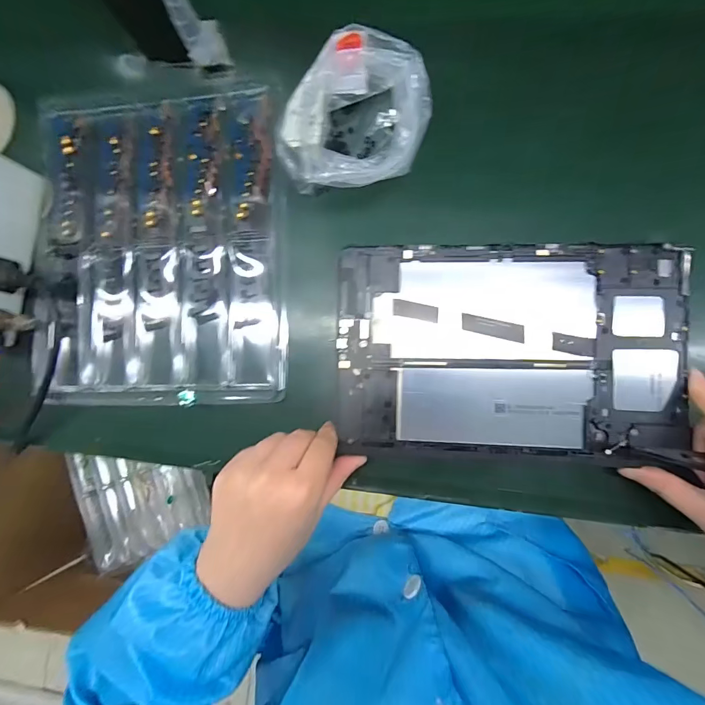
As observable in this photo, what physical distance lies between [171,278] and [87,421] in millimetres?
158

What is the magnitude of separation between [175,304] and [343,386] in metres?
0.164

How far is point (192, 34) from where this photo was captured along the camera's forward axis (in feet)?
0.990

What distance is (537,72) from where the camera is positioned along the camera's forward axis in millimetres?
562

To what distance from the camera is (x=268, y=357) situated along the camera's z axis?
1.032ft

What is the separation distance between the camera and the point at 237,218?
32.2 cm

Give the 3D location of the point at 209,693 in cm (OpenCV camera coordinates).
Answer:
(-9.6, 23.0, 25.5)

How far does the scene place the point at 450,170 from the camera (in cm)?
66.0

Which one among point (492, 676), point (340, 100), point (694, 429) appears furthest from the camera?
point (340, 100)

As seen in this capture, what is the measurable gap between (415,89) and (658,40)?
41.9 cm

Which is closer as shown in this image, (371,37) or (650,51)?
(371,37)

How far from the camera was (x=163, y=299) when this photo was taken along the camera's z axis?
1.068 ft

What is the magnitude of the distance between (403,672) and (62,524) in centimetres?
68.5

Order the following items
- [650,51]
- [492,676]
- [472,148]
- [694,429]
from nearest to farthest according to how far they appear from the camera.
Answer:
[492,676]
[694,429]
[650,51]
[472,148]

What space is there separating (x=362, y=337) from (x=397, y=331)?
1.03 inches

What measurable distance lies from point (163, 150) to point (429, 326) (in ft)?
0.926

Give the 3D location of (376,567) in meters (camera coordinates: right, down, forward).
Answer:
(0.022, 0.198, 0.348)

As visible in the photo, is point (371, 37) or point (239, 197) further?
point (239, 197)

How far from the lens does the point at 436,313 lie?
28.0 cm

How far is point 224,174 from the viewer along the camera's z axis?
0.326m

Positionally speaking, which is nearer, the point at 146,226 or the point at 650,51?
the point at 146,226

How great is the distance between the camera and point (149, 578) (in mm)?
247

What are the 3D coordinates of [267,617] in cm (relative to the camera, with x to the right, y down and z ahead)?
(-6.1, 19.0, 27.0)
